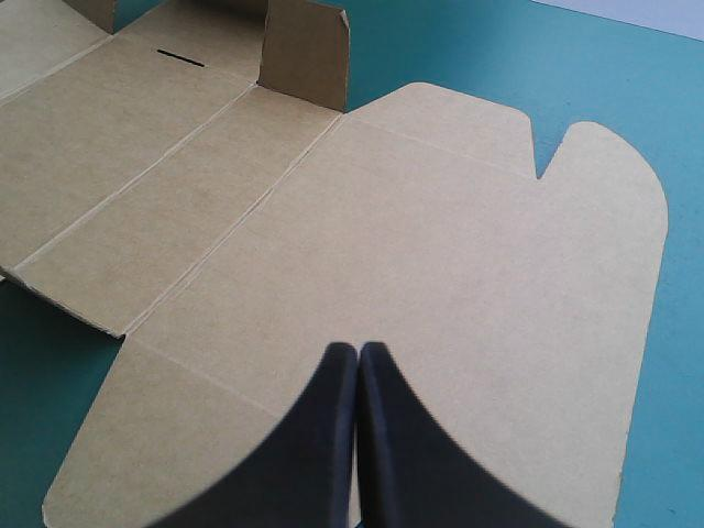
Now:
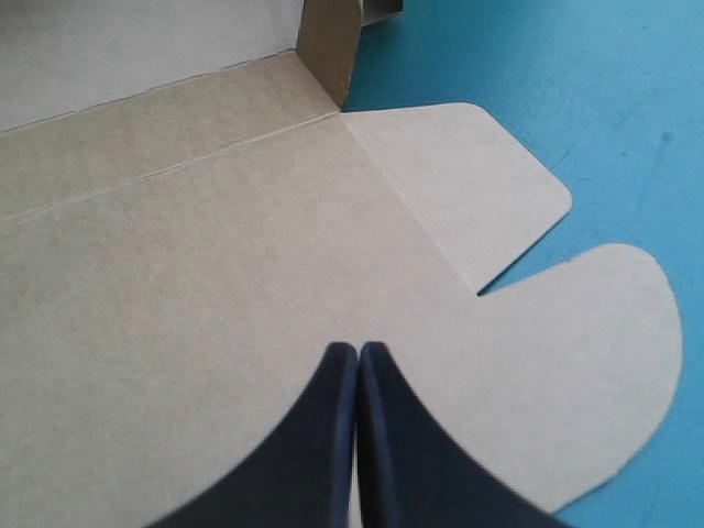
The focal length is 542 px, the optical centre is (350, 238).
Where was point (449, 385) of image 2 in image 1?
hidden
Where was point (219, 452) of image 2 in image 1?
[177, 482]
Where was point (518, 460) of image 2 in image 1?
hidden
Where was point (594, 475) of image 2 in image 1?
hidden
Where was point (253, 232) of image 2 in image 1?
[214, 277]
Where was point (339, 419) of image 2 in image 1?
on the gripper
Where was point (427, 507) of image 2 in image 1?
on the gripper
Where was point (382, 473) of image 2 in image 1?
on the gripper
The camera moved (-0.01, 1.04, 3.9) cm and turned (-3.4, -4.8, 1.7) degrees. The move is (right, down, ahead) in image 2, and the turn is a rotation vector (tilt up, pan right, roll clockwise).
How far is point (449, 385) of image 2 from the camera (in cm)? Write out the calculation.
Same point in image 1: hidden, so can't triangulate
Depth by eye ≈ 26.6 cm
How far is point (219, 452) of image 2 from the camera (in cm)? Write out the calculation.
Same point in image 1: (177, 482)
Lens distortion: small
With the camera's turn undone = (177, 482) rotated by (3.4, 4.8, -1.7) degrees = (236, 444)
Shift in x = 236 - 219 = 17 px
Pixels from centre = 236 - 350 = -114 px
Depth = (focal length × move right - pixels from centre × move ahead) / shift = (542 × (-0.01) - (-114) × 3.9) / 17 = (-5.42 - (-444.6)) / 17 = 439.18 / 17 = 25.8 cm
